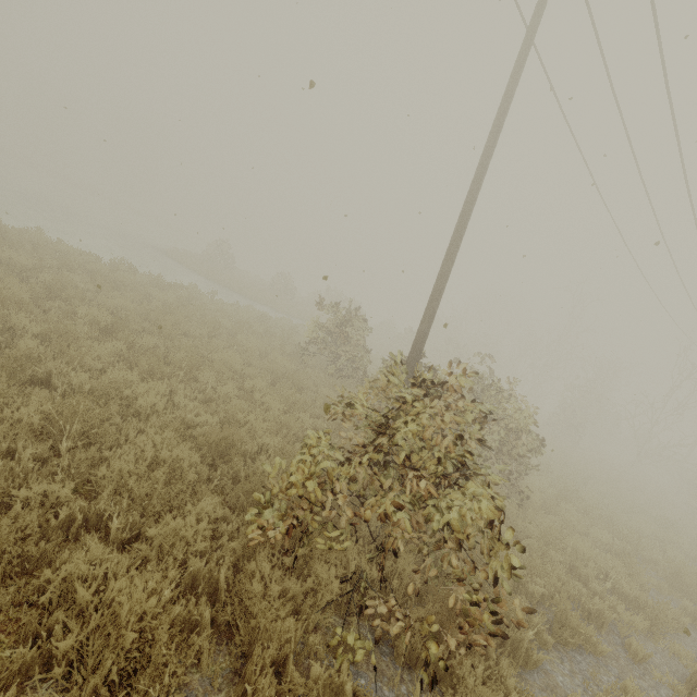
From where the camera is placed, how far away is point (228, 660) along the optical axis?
295 centimetres

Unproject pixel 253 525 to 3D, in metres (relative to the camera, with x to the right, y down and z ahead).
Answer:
(-1.00, 1.85, 3.65)

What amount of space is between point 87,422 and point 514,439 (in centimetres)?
924

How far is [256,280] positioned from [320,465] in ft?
103

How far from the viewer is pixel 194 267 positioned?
24969 mm

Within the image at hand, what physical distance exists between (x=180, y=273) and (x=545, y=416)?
114 ft

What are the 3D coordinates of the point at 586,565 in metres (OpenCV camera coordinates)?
(4.93, 4.50, 7.22)

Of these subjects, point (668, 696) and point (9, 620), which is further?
point (668, 696)

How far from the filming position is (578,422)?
25.1 meters

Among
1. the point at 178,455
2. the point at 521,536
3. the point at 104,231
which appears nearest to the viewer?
the point at 178,455

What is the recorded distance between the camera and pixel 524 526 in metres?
7.97

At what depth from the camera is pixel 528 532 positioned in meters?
7.69

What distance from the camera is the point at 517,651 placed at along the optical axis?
4145 mm

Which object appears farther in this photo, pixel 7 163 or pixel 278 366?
pixel 7 163

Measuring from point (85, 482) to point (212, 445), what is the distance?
1492 mm

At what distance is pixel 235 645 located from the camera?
3.11 m

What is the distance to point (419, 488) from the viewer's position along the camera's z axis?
3.24 meters

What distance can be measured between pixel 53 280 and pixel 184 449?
6528mm

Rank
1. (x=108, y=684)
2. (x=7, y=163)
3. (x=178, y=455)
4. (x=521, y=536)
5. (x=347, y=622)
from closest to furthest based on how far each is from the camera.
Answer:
(x=108, y=684)
(x=347, y=622)
(x=178, y=455)
(x=521, y=536)
(x=7, y=163)

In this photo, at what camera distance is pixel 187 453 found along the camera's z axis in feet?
14.8

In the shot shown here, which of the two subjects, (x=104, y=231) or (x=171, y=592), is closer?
(x=171, y=592)

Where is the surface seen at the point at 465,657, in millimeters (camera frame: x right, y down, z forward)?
(1203, 3173, 3582)
